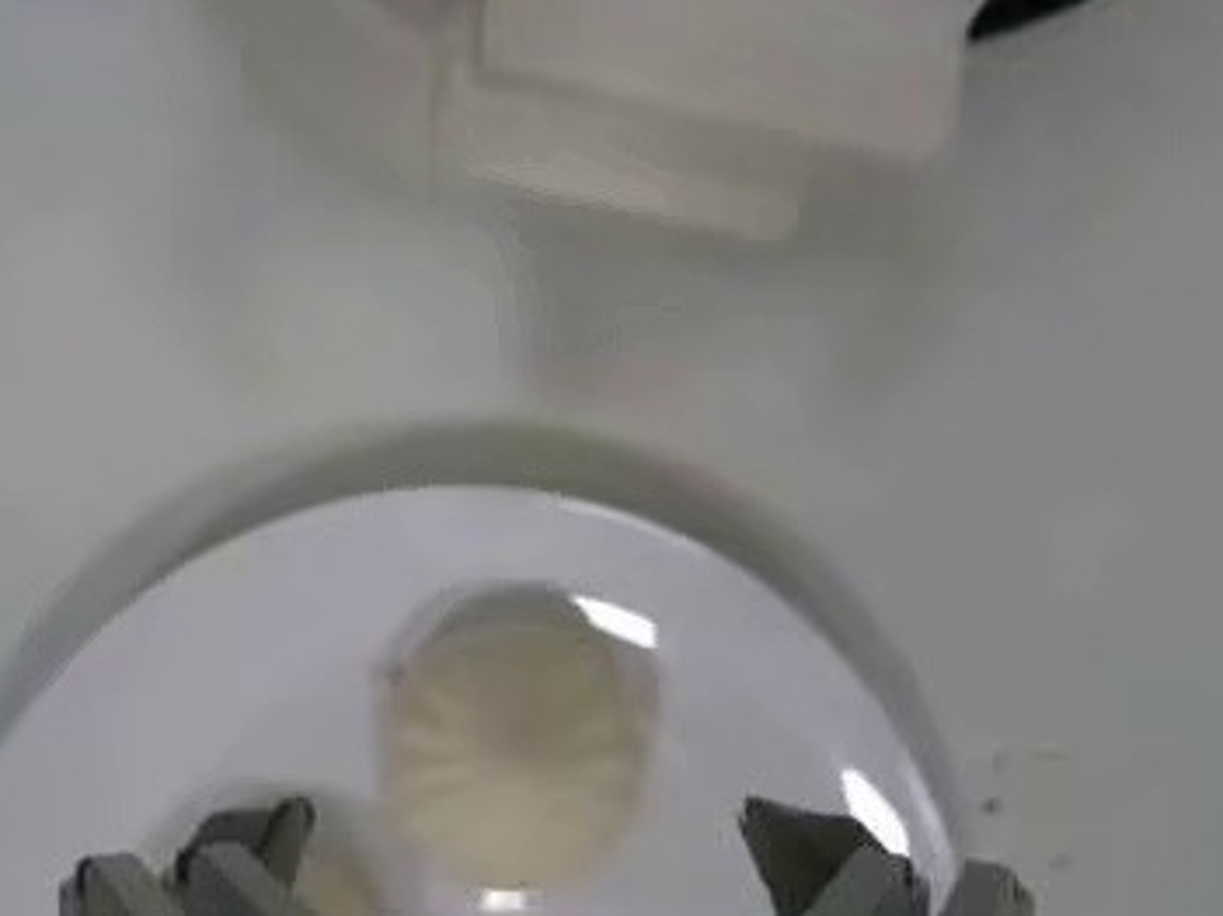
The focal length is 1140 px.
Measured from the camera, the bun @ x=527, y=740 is 33.5 centimetres away.
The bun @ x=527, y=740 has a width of 8.2 centimetres.
